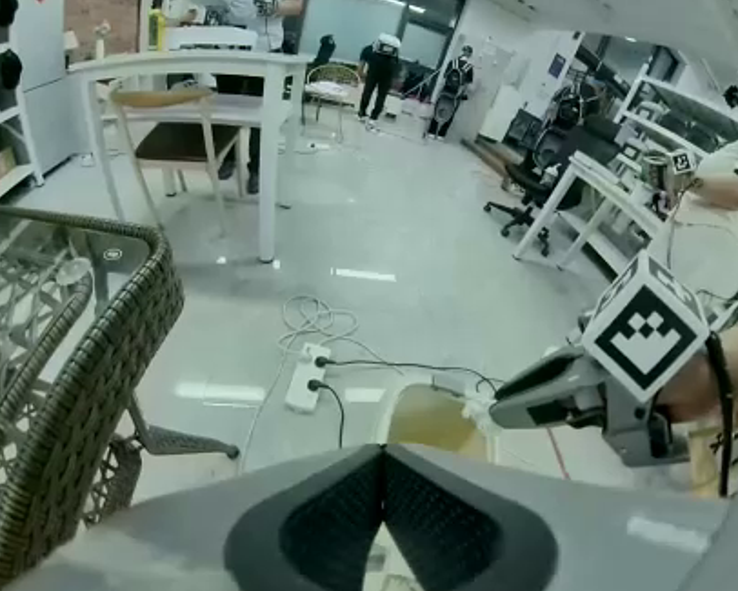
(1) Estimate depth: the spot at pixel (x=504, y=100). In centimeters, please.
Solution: 367 centimeters
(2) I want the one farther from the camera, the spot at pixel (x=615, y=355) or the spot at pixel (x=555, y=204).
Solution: the spot at pixel (x=555, y=204)
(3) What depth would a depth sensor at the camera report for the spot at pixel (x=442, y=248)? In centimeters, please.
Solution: 155 centimeters
